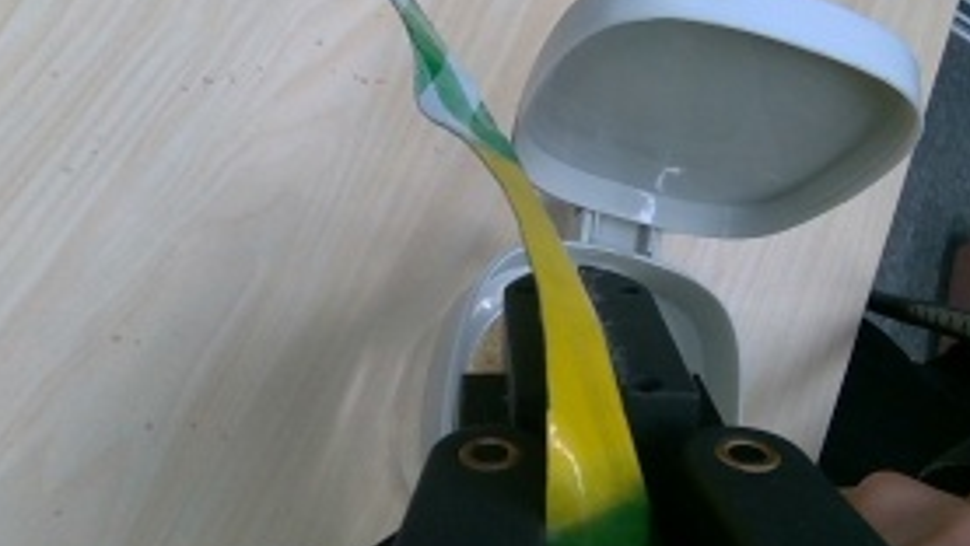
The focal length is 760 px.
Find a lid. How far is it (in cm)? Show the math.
Position in the image: (719, 103)
Edges: (536, 60), (906, 152)
Size in the image = √((906 − 536)² + (152 − 60)²) = 381 px
Actual size ≈ 7.4 cm
Depth = focal length × actual size / size in the image = 760 × 7.4 / 381 = 14.8 cm
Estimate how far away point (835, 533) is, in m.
0.06
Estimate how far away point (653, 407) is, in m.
0.08
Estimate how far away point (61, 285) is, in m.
0.26
